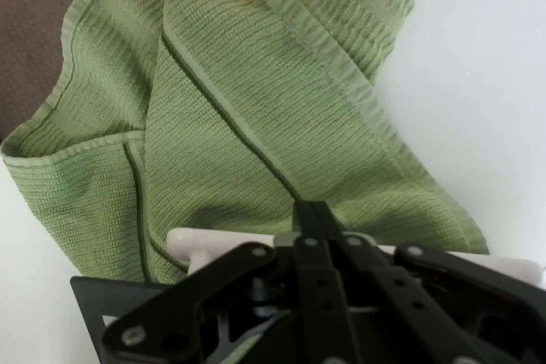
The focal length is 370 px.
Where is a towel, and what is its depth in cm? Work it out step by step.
Location: (210, 120)
Edge pixels: (4, 141), (402, 141)
Size in pixels = 402 - 4 = 398 px
True size ≈ 24.5 cm
Distance from the camera = focal length · true size / size in pixels = 370 · 24.5 / 398 = 22.8 cm
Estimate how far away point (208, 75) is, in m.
0.207
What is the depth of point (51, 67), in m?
1.037
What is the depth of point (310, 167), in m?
0.228
